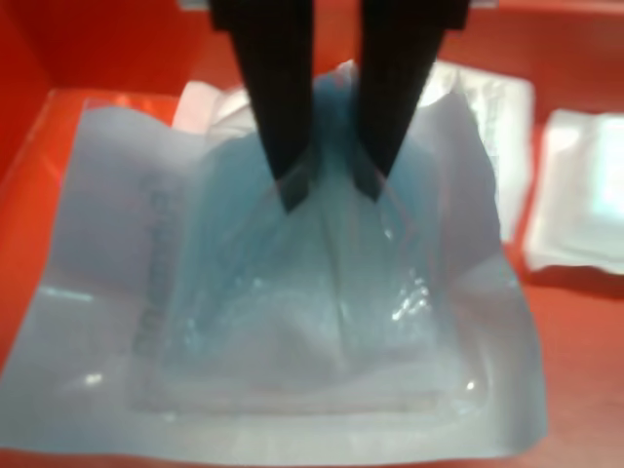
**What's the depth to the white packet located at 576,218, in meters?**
Roughly 0.217 meters

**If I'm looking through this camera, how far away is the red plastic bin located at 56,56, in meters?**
Roughly 0.273 meters

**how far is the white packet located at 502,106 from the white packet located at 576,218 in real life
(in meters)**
Roughly 0.051 meters

